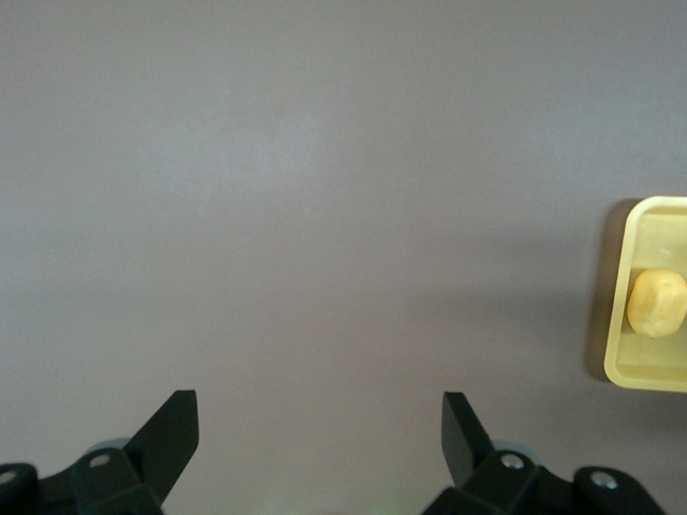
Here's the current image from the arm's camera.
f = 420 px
Q: Work out how far the tray @ (617, 323) is from the camera's viewpoint. Measure in cm.
A: 56.7
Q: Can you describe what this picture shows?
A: Two black gripper fingers reach in from the bottom over a plain grey surface, with a yellow tray holding a rounded pale-yellow object partly in view at the right edge.
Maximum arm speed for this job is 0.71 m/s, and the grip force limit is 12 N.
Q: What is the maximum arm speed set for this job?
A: 0.71 m/s
Q: Estimate depth: pixel (588, 447). Measure in cm.
A: 61.6
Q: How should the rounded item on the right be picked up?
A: Grip its sides gently from above.
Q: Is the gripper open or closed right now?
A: It is open.
